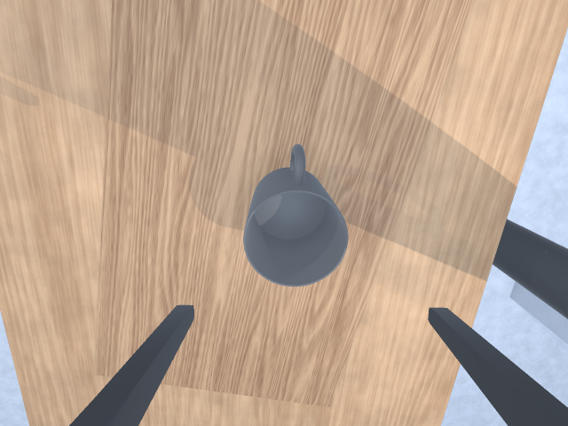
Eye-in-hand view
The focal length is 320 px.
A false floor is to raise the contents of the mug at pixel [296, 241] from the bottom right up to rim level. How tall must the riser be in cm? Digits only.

10.6

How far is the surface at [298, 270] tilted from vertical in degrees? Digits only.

0

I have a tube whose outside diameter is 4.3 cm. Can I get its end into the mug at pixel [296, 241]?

yes

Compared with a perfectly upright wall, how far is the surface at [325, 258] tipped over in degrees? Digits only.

0

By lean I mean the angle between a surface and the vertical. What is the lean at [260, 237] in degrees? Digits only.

1

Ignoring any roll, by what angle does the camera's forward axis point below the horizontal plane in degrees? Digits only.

71

